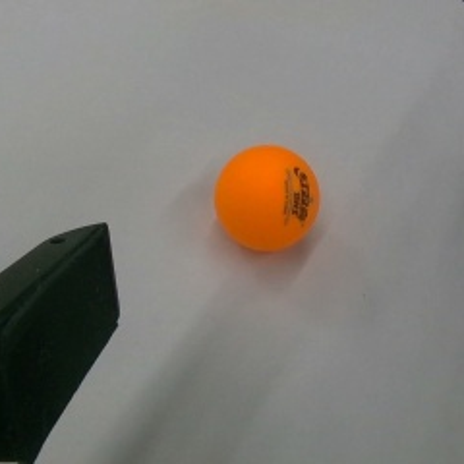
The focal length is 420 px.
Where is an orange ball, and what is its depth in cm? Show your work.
Pixel: (265, 192)
Opposite edges: (267, 145), (267, 250)
Size in pixels = 250 - 145 = 105 px
Actual size ≈ 3.8 cm
Distance from the camera = focal length * actual size / size in pixels = 420 * 3.8 / 105 = 15.2 cm
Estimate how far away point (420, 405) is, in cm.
15.0
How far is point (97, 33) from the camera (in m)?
0.224
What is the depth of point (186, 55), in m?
0.227
